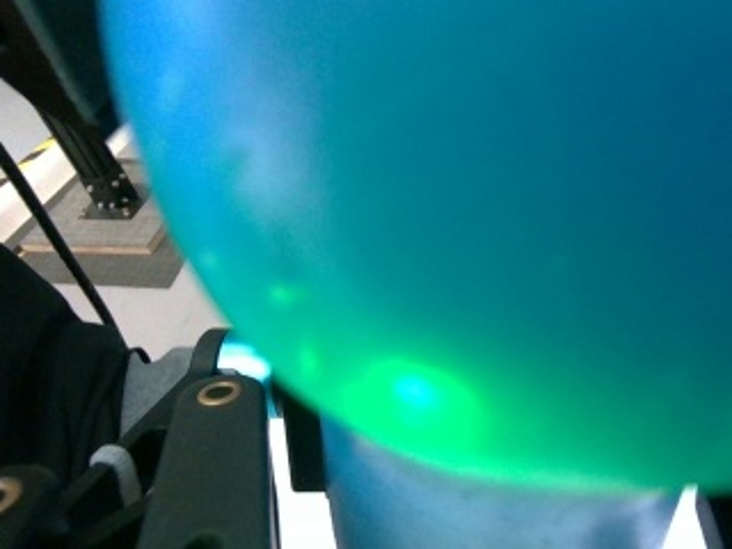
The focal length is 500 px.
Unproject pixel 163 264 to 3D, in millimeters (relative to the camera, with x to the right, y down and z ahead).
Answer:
(-537, -28, 1384)

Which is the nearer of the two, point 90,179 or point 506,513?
point 506,513

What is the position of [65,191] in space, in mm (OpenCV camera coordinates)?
(-950, -266, 1664)

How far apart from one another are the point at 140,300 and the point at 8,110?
142.8cm

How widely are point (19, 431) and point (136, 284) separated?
1.098 meters

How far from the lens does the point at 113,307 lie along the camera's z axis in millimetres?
1285

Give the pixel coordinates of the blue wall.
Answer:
(520, 229)

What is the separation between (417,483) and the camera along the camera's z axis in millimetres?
70

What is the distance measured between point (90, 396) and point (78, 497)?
1.058 feet

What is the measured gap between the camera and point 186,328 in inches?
47.41

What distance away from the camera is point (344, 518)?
0.292 feet

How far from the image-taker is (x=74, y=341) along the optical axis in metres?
0.379

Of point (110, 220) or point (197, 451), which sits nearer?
point (197, 451)

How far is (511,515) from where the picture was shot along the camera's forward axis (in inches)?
2.63

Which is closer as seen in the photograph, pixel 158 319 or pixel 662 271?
pixel 662 271

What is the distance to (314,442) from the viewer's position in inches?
3.64

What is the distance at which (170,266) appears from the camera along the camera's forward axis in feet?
4.514

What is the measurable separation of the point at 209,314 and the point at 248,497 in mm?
1227
